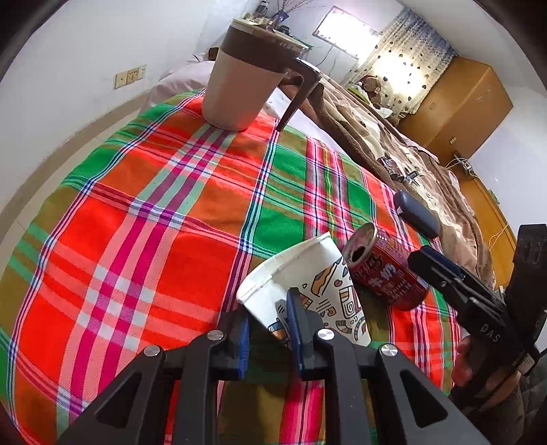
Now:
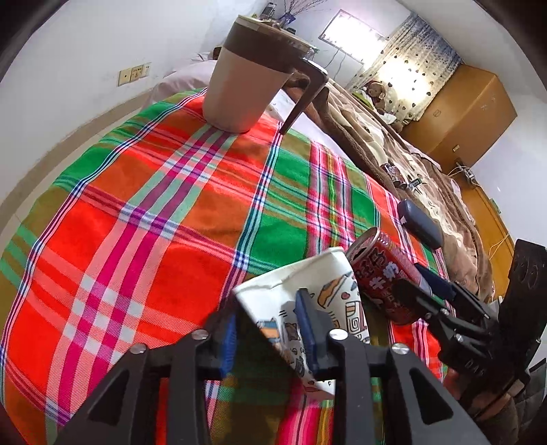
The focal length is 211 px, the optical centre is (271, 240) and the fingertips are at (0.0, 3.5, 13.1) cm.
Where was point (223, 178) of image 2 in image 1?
[224, 173]
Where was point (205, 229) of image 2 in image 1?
[210, 220]
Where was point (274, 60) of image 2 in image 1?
[269, 61]
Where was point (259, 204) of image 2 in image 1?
[259, 197]
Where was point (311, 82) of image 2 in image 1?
[304, 81]
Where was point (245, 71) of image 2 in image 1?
[241, 72]
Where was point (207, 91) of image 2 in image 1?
[205, 92]
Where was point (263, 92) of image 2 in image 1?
[259, 92]
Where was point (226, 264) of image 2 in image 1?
[231, 250]
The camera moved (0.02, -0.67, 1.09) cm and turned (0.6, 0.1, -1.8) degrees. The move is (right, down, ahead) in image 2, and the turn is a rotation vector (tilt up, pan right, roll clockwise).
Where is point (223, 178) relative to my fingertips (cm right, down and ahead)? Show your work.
Match in image 1: (224, 173)
Lens distortion: small
Without the rotation = (224, 173) rotated by (-0.6, -0.1, 1.8) degrees = (226, 174)
Disparity in y = 174 − 178 = -4 px, too small to triangulate
Estimated depth ≈ 16.8 cm
Right of the camera ≈ -4.0 cm
Down from the camera ≈ -5.2 cm
From the fingertips = (right, down, depth) − fingertips = (-4.0, -5.2, 16.8) − (0.0, 3.5, 13.1) = (-4.0, -8.7, 3.7) cm
Between the fingers? no
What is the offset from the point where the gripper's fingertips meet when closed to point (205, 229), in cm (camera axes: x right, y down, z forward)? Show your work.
Match in image 1: (210, 220)
Lens distortion: small
Without the rotation = (210, 220) rotated by (-0.6, -0.1, 1.8) degrees = (210, 220)
Disparity in y = 220 − 229 = -9 px, too small to triangulate
Estimated depth ≈ 13.4 cm
Right of the camera = (x − centre x) × depth ÷ focal length = (205 − 271) × 13.4 ÷ 211 = -4.2 cm
Down from the camera = (y − centre y) × depth ÷ focal length = (229 − 240) × 13.4 ÷ 211 = -0.7 cm
From the fingertips = (right, down, depth) − fingertips = (-4.2, -0.7, 13.4) − (0.0, 3.5, 13.1) = (-4.2, -4.2, 0.3) cm
Between the fingers? no
